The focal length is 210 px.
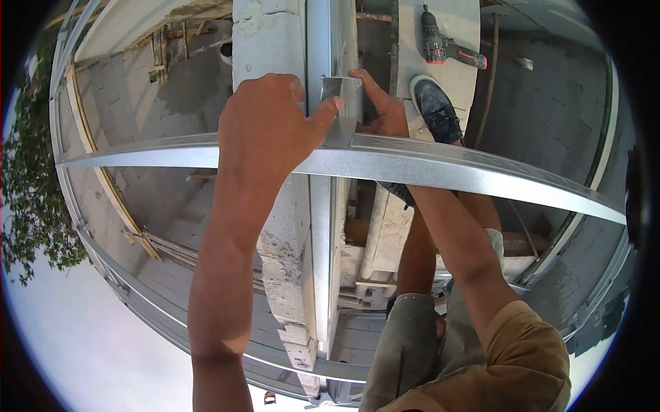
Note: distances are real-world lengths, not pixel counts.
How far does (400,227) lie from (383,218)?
91 millimetres

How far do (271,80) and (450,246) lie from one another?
308 millimetres

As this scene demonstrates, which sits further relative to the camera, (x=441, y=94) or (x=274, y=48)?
(x=441, y=94)

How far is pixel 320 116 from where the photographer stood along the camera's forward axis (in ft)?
0.60

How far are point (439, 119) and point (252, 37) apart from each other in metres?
0.50

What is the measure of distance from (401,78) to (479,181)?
1.450ft

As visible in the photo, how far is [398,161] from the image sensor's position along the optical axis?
20.9cm

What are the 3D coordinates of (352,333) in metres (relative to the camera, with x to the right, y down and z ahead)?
(0.298, 1.219, 1.638)

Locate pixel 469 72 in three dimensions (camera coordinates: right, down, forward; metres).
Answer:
(0.438, -0.374, 0.417)

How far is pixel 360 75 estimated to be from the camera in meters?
0.24

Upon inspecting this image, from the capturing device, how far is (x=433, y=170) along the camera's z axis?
0.663 ft

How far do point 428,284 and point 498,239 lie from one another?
0.718ft

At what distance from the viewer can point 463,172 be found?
0.636 ft

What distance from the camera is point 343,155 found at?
22.1cm

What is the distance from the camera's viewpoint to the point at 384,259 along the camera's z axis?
1044 millimetres

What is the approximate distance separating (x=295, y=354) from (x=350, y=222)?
90.6cm

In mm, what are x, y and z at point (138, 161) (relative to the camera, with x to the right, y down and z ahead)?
(-335, -71, 275)

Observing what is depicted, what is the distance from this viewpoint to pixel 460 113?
0.50 meters

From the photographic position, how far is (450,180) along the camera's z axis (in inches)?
8.00
